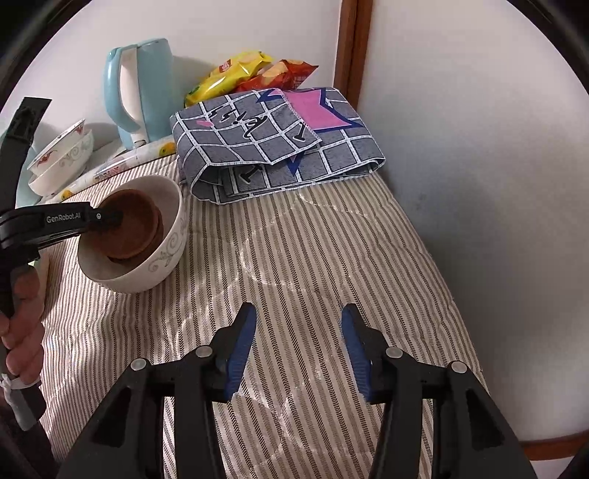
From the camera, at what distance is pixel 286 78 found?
10.51 inches

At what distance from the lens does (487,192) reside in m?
0.219

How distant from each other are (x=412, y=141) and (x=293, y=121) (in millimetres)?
225

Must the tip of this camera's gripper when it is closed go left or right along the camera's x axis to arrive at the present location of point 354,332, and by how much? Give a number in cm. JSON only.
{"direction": "right", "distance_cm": 2.3}

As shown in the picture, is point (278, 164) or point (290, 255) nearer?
point (290, 255)

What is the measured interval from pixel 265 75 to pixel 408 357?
0.390 meters

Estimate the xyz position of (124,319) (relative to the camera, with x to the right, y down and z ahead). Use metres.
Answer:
(-0.169, 0.065, 0.164)

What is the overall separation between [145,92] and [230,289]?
343mm

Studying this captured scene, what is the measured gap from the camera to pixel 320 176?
0.267m

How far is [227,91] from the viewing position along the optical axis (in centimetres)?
31.6

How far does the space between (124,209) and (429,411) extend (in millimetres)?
333

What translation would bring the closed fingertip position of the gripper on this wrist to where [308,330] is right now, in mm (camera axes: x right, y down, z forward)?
(7, 27, 47)

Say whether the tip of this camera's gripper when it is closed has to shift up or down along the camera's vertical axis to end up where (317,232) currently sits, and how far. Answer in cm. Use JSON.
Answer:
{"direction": "up", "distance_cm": 5.6}

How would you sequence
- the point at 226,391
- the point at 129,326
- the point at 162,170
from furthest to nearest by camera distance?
the point at 162,170 → the point at 129,326 → the point at 226,391

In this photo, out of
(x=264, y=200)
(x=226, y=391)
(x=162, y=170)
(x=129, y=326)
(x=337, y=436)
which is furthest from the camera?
(x=162, y=170)

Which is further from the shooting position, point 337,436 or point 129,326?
point 129,326

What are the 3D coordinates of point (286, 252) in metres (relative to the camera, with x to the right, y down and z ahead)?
(-0.012, 0.001, 0.215)

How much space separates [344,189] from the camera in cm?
26.9

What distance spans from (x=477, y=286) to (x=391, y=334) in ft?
0.698

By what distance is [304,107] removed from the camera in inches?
10.73

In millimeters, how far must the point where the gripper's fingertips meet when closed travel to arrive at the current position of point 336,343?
63

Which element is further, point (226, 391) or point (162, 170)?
point (162, 170)

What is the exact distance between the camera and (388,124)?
38.4 centimetres

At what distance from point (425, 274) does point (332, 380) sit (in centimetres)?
14.1

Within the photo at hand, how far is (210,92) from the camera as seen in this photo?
12.06 inches

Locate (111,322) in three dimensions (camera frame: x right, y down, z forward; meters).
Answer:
(-0.186, 0.070, 0.160)

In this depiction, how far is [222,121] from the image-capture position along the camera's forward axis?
260mm
